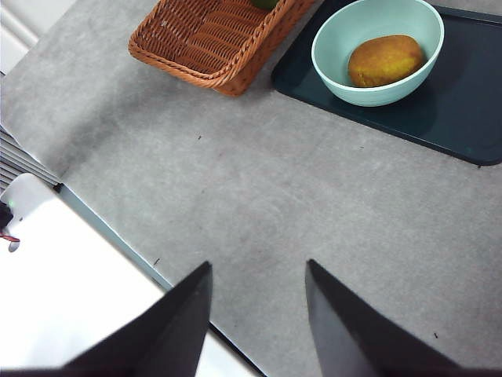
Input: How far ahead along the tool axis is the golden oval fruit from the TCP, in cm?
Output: 25.4
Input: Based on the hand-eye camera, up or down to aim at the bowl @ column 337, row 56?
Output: up
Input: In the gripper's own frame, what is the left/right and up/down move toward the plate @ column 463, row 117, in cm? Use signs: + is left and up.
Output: [-19.4, 1.2]
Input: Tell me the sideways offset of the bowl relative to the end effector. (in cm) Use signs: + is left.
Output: -8.8
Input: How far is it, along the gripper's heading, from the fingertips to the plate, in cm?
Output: 23.2
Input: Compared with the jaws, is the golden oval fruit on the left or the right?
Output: right
